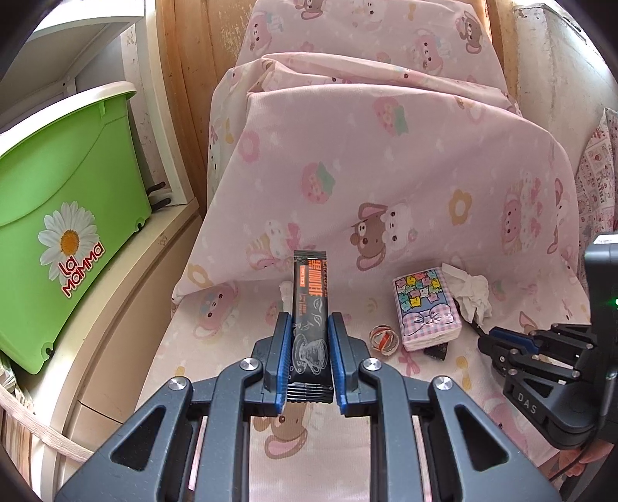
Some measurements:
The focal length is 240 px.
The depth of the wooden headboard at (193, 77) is 39 cm.
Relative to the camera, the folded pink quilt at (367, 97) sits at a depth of 15 cm.
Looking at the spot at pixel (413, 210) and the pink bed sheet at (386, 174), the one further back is the spot at pixel (413, 210).
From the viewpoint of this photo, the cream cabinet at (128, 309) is 28 cm away.
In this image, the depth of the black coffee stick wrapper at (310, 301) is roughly 13 cm.
